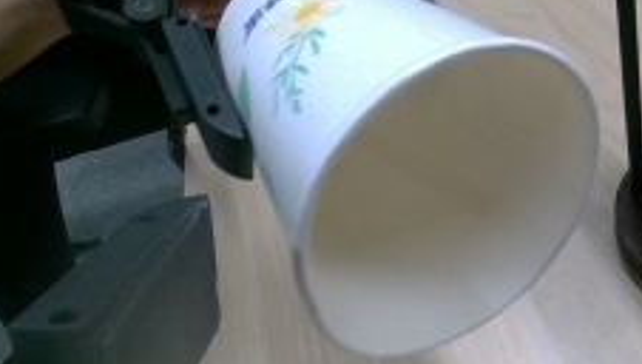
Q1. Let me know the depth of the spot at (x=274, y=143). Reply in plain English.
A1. About 4.6 inches.

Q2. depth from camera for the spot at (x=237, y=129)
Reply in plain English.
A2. It's roughly 5.8 inches from the lens.

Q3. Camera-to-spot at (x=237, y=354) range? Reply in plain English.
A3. The depth is 10.7 inches.

